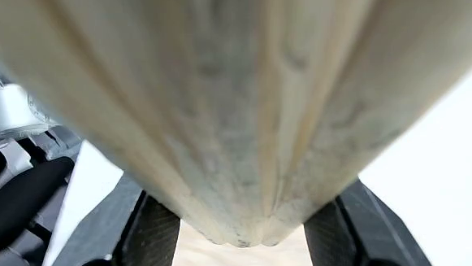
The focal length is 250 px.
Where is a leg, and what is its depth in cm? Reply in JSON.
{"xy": [244, 68], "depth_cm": 3.6}
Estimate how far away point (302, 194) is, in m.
0.063
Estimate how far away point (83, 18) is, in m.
0.032
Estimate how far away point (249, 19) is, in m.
0.031
